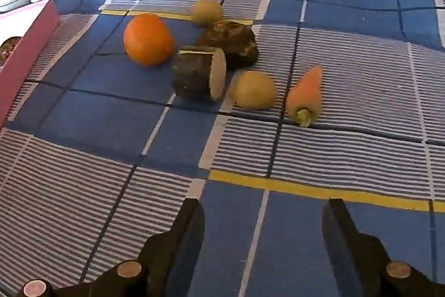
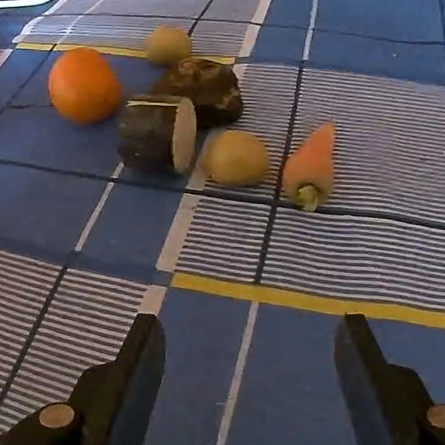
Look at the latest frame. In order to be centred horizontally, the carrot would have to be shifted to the left.
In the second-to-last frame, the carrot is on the right.
